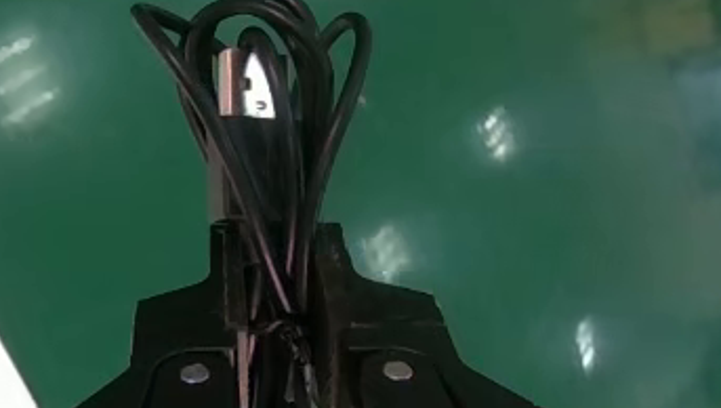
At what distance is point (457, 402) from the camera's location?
0.112m

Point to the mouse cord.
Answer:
[274, 133]

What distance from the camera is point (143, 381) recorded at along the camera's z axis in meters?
0.112

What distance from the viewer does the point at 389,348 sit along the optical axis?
0.122 meters

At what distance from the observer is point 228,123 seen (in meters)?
0.147

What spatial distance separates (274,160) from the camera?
14.8 centimetres
